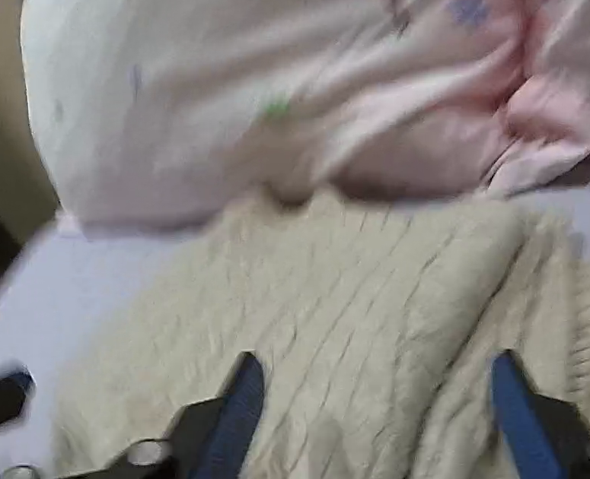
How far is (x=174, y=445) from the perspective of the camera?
0.271 ft

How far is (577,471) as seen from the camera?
0.063 metres

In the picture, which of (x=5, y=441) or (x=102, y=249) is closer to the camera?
(x=5, y=441)

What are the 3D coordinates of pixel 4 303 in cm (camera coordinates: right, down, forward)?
(-34.7, 6.8, 47.1)

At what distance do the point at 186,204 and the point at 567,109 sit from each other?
274 mm

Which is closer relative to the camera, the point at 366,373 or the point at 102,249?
the point at 366,373

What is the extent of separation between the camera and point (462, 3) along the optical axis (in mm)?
236

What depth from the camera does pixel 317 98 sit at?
0.294m

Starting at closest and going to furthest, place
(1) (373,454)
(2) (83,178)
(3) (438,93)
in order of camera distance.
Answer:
1. (1) (373,454)
2. (3) (438,93)
3. (2) (83,178)

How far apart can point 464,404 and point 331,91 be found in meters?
0.221

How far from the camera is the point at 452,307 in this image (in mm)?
145

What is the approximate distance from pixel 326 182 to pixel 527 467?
0.781 feet

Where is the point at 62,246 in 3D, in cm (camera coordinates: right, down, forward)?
(-26.8, 0.5, 49.1)

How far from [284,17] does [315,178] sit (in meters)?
0.109

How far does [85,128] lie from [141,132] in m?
0.053

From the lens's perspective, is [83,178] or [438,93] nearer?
[438,93]

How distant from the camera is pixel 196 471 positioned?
0.248 feet

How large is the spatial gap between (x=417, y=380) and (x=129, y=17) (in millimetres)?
290

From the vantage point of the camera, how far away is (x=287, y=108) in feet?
0.986

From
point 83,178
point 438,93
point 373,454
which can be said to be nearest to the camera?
point 373,454

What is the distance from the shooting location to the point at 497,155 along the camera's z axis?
0.256 meters

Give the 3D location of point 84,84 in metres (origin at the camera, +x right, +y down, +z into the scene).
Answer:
(-0.165, -0.117, 0.320)

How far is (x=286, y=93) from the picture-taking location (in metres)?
0.298
